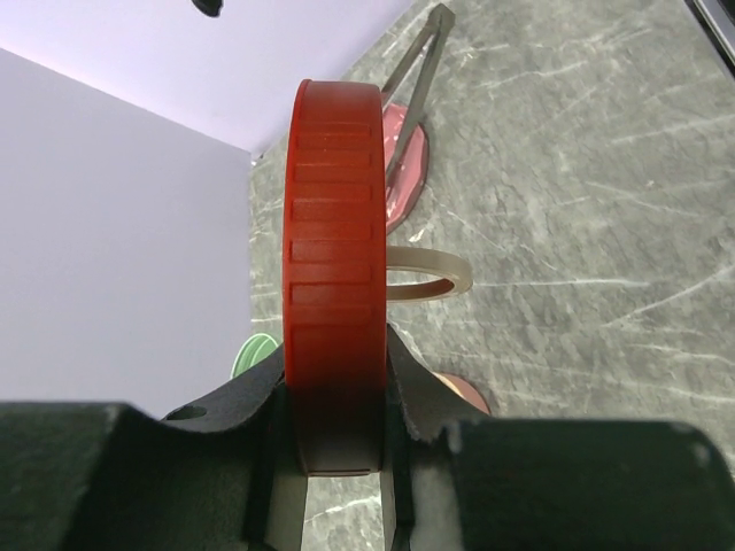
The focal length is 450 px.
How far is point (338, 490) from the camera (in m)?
0.56
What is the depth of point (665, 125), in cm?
36.6
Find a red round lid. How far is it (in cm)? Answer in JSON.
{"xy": [333, 230], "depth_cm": 9.0}
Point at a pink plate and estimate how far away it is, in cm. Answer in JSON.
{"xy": [404, 172], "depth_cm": 57.0}
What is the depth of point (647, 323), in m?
0.35
